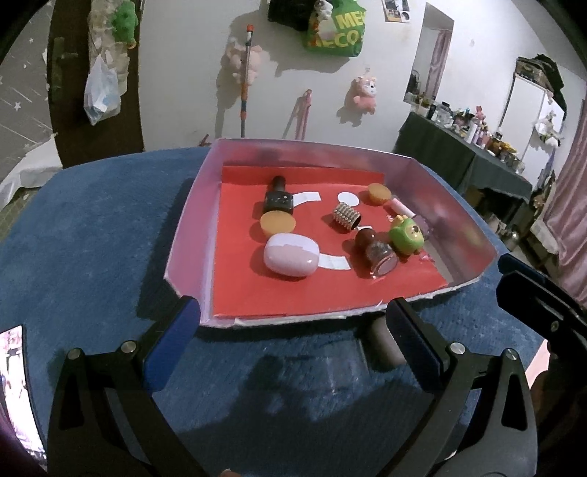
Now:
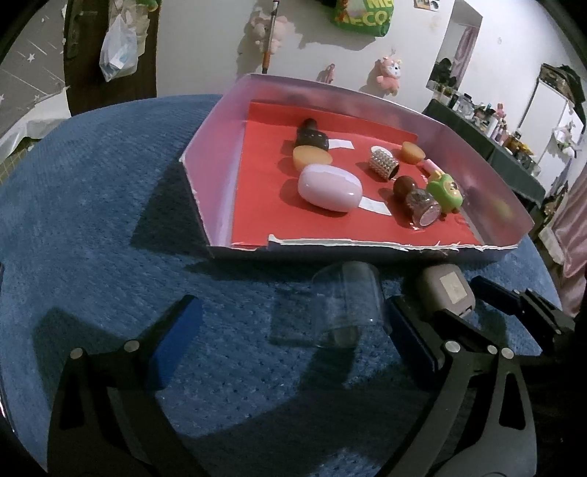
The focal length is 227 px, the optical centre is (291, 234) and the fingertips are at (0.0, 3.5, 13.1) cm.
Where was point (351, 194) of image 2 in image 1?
[309, 261]
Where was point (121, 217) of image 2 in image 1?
[125, 291]
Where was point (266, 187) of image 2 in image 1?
[239, 257]
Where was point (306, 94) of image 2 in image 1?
[275, 151]
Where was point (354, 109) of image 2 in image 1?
[323, 155]
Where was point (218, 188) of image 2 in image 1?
[199, 269]
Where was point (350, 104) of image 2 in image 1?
[320, 151]
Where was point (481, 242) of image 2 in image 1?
[445, 276]
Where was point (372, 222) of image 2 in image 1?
[331, 281]
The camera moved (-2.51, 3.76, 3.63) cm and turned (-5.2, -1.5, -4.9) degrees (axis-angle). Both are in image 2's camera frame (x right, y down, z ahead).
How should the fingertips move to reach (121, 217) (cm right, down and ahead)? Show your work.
Match in image 1: (125, 291)
Lens distortion: too large to triangulate
Estimated depth: about 13.8 cm
Right of the camera: about -13.0 cm
Down from the camera: about -1.3 cm
From the fingertips = (right, down, depth) - fingertips = (-13.0, -1.3, 13.8) - (0.0, 3.5, 13.1) = (-13.0, -4.8, 0.7) cm
Between the fingers? no
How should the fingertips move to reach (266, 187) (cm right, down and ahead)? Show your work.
Match in image 1: (239, 257)
Lens distortion: small
Without the rotation = (239, 257) rotated by (5.2, 1.5, 4.9) degrees = (245, 232)
Shift in y = 232 - 187 = 45 px
Pixels from centre = 232 - 234 = -2 px
Depth = (focal length * move down - pixels from centre * move ahead) / shift = (227 * 3.76 - (-2) * 3.63) / 45 = (853.52 - (-7.26)) / 45 = 860.78 / 45 = 19.1 cm
Right of the camera = (x - centre x) * depth / focal length = (266 - 291) * 19.1 / 227 = -2.1 cm
Down from the camera = (y - centre y) * depth / focal length = (187 - 234) * 19.1 / 227 = -4.0 cm
From the fingertips = (right, down, depth) - fingertips = (-2.1, -4.0, 19.1) - (0.0, 3.5, 13.1) = (-2.1, -7.5, 6.0) cm
Between the fingers? no
